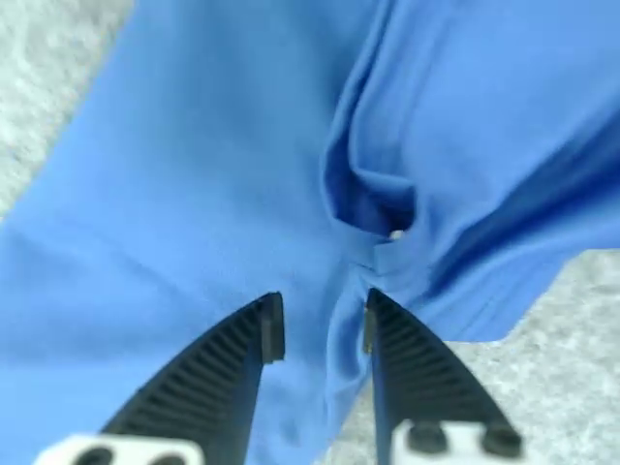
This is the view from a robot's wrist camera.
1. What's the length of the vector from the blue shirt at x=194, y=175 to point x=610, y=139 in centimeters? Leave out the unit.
13.9
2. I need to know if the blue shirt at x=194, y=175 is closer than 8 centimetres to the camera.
No.
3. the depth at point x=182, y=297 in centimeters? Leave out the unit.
17.3
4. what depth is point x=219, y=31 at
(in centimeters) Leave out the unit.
14.1
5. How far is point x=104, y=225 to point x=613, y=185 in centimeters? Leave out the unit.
17.4
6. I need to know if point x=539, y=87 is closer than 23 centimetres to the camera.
Yes.
